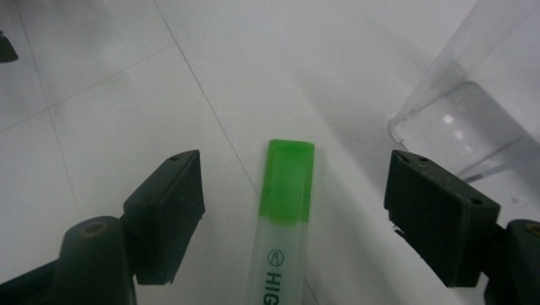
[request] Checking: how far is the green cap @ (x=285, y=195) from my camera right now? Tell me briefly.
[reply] The z-distance from the camera to the green cap @ (x=285, y=195) is 12.9cm.
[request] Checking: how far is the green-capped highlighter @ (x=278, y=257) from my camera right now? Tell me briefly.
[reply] The z-distance from the camera to the green-capped highlighter @ (x=278, y=257) is 12.1cm.
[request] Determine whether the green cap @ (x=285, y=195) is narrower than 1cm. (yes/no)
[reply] no
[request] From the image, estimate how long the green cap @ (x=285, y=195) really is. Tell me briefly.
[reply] The actual length of the green cap @ (x=285, y=195) is close to 4.0cm.
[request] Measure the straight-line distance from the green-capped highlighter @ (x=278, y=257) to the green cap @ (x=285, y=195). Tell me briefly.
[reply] The distance of the green-capped highlighter @ (x=278, y=257) from the green cap @ (x=285, y=195) is about 2.8cm.
